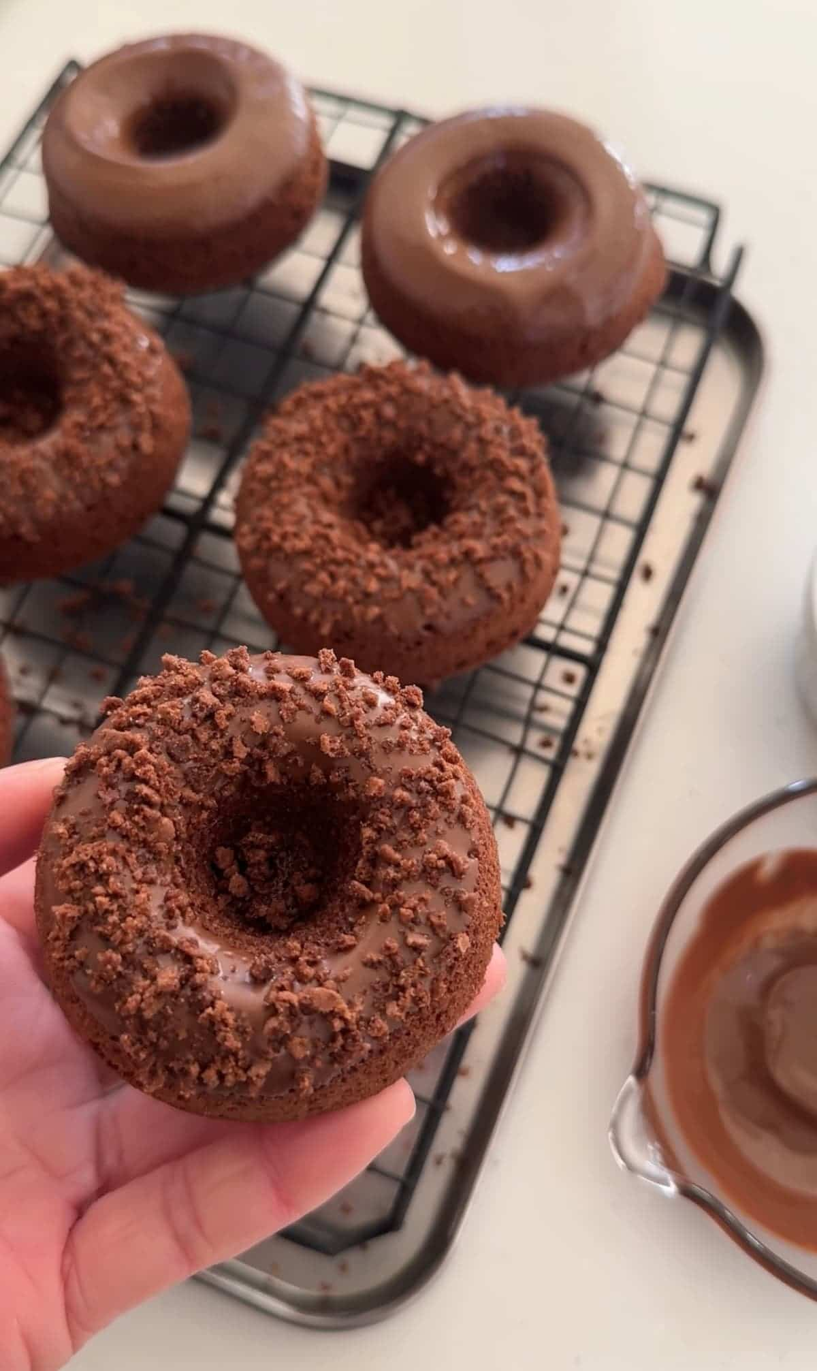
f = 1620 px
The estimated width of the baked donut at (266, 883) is 77 millimeters.
